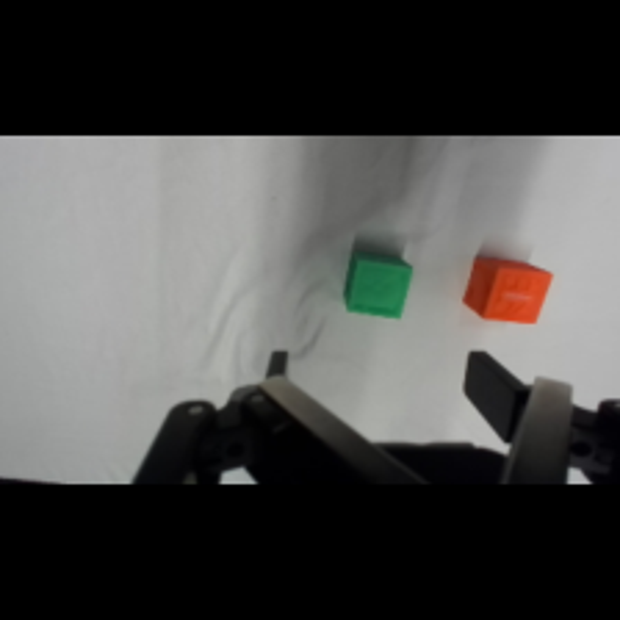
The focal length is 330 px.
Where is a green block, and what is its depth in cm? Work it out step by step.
Pixel: (377, 286)
Opposite edges: (346, 280), (407, 290)
Size in pixels = sqrt((407 - 346)**2 + (290 - 280)**2) = 62 px
Physical size ~ 6.2 cm
Depth = focal length * physical size / size in pixels = 330 * 6.2 / 62 = 33.0 cm
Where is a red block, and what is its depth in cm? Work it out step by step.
Pixel: (499, 289)
Opposite edges: (498, 319), (515, 264)
Size in pixels = sqrt((515 - 498)**2 + (319 - 264)**2) = 58 px
Physical size ~ 5.9 cm
Depth = focal length * physical size / size in pixels = 330 * 5.9 / 58 = 33.6 cm
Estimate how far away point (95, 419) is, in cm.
45.9
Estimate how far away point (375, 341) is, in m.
0.42
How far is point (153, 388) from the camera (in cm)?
44.2
